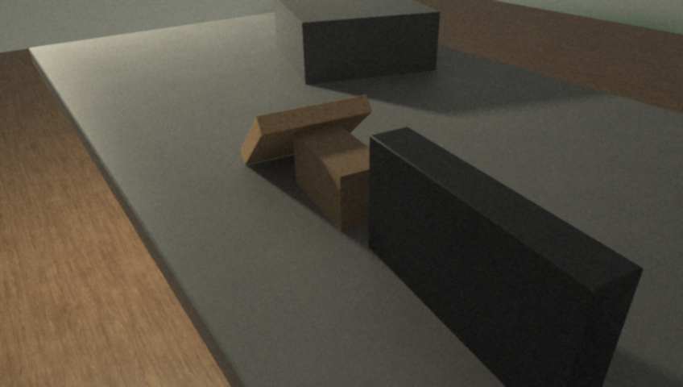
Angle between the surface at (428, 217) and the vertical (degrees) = 0
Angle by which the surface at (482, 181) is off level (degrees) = 0
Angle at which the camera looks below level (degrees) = 30
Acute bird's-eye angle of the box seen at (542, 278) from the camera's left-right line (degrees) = 62
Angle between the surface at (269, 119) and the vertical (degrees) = 41
